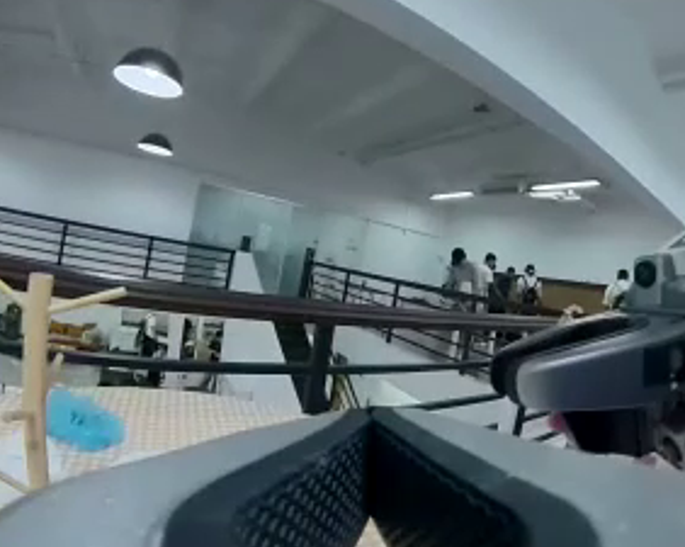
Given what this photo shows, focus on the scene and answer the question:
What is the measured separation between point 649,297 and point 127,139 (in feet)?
21.897

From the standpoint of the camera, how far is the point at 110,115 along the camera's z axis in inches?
199.36

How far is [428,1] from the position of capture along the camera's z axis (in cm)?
125.1

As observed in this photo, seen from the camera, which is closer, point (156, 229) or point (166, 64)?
point (166, 64)

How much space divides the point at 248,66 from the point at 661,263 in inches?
212.97

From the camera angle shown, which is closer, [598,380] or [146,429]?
[598,380]

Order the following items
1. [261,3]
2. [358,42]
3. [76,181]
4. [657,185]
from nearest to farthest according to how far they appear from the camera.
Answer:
[657,185], [261,3], [358,42], [76,181]

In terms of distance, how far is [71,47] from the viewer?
396.8 centimetres

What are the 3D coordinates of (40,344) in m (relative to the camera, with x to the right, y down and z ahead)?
(-0.269, 0.068, 0.282)

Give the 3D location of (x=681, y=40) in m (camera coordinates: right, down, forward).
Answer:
(3.099, -2.078, 2.165)

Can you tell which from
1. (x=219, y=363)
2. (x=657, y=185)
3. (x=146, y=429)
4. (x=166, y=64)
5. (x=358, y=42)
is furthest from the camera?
(x=358, y=42)

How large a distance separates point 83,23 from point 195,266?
4152 mm

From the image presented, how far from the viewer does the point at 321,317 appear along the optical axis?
4.109ft

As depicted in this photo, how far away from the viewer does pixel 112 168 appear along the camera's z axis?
17.918 feet

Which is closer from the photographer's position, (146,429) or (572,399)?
(572,399)

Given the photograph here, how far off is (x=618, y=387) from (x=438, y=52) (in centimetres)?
171.9

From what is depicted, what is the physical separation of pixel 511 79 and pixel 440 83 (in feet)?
10.182

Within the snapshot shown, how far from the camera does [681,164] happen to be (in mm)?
3284

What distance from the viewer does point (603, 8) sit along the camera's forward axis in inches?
83.50

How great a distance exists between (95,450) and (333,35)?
4269 millimetres

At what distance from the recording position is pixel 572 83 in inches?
72.86

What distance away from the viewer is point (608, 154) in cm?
210.4

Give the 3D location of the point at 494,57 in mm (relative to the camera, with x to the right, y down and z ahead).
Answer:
(703, -1005, 1452)
